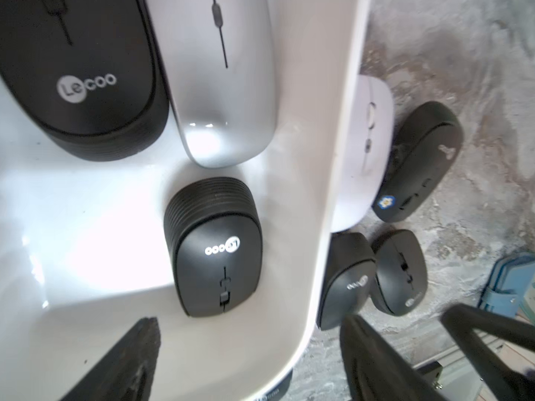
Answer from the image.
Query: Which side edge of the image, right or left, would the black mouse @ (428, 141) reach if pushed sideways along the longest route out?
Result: Left
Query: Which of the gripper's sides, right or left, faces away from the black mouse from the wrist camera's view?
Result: Left
